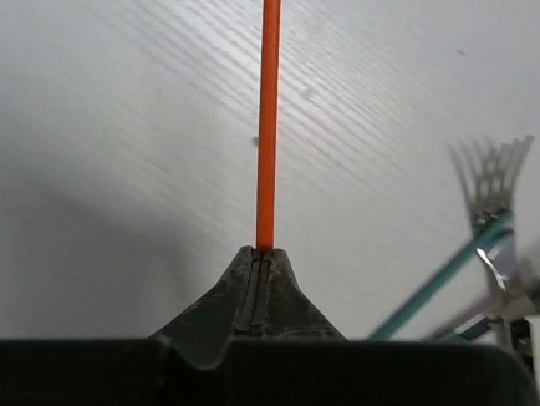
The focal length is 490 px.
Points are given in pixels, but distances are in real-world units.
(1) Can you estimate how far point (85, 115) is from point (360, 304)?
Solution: About 5.8 inches
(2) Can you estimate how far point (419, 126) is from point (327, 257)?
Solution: About 2.9 inches
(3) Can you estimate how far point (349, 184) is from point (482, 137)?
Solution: About 2.8 inches
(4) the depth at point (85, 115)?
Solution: About 7.4 inches
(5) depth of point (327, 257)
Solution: About 8.8 inches
